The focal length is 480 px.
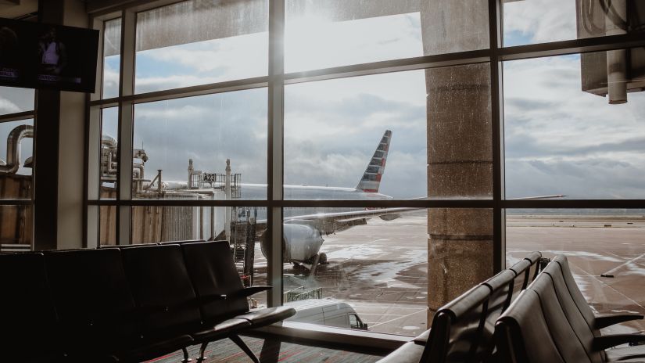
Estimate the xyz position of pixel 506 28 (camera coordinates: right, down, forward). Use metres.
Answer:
(1.36, -1.13, 3.52)

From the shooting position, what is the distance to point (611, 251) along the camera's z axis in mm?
3256

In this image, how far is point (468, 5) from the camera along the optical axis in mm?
3668

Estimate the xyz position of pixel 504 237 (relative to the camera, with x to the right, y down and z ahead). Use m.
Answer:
(1.34, 0.41, 3.50)

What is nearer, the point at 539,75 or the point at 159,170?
the point at 539,75

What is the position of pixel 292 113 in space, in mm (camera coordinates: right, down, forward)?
(-274, -631, 4391)

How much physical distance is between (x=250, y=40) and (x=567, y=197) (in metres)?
3.16

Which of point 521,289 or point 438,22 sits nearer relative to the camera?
point 521,289

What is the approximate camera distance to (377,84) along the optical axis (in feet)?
13.3

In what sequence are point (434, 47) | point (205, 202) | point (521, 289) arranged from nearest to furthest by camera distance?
1. point (521, 289)
2. point (434, 47)
3. point (205, 202)

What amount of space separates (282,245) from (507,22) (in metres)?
2.61

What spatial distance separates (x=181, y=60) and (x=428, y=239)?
3183 mm

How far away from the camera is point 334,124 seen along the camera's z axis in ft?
14.0

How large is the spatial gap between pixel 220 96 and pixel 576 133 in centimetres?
319

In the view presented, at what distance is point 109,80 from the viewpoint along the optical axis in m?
5.60

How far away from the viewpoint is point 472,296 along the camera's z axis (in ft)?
4.19

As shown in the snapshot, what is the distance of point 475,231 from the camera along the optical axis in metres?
3.66

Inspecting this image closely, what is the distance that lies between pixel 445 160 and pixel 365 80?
0.99 m

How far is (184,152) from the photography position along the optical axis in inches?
198

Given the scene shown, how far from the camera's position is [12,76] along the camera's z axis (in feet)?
14.1

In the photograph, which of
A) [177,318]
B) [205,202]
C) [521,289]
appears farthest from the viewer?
[205,202]

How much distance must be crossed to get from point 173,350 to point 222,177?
234cm

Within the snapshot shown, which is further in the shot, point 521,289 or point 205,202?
point 205,202
